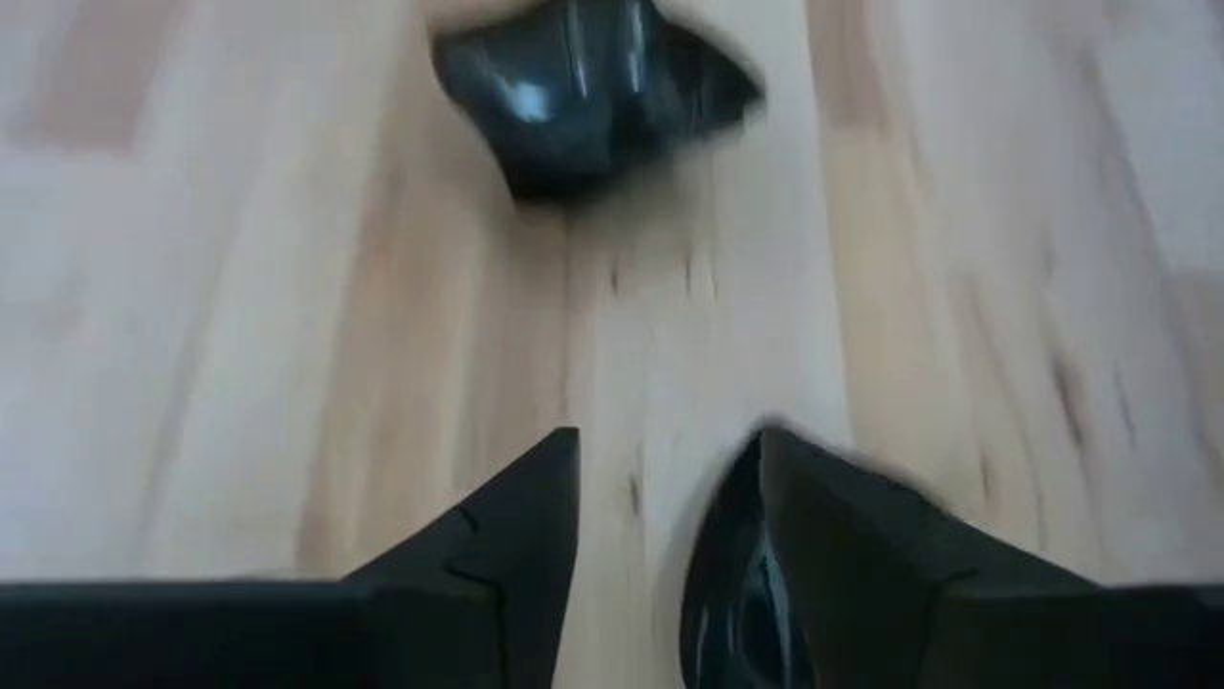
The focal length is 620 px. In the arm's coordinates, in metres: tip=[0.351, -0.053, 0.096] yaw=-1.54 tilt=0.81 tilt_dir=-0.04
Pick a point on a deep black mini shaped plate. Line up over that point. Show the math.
Deep black mini shaped plate: at (588, 85)
Where the gripper would land: (626, 536)
Offset right in the picture ≈ -0.017 m
Offset up in the picture ≈ 0.136 m
Picture right, in the arm's axes = (cos(yaw), sin(yaw)) = (cos(-1.54), sin(-1.54)) = (0.031, -1.000)
Picture up, in the arm's axes = (-sin(yaw), cos(yaw)) = (1.000, 0.031)
Move = offset right * picture right + offset up * picture up = -0.017 * (0.031, -1.000) + 0.136 * (1.000, 0.031) = (0.135, 0.021) m
Target = tip + move = (0.351, -0.053) + (0.135, 0.021) = (0.486, -0.032) m
Distance to move = sqrt(0.135^2 + 0.021^2) = 0.137 m
Lined up to begin with (within 0.02 m)? 0.137 >= 0.02, so no
